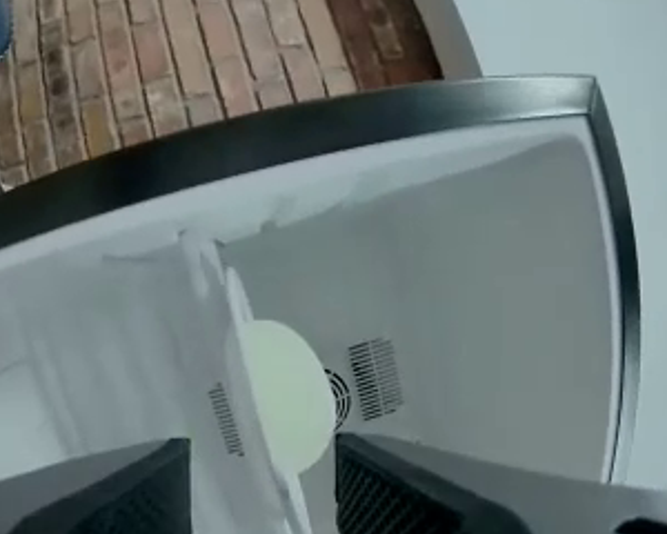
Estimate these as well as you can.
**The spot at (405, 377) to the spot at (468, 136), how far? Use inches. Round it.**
11

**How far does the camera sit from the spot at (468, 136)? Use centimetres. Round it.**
13

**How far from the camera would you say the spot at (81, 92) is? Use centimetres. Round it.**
43

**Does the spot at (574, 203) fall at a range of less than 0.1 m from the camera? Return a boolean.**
false

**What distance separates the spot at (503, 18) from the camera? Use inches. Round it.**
18

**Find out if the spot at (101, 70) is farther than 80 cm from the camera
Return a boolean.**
false

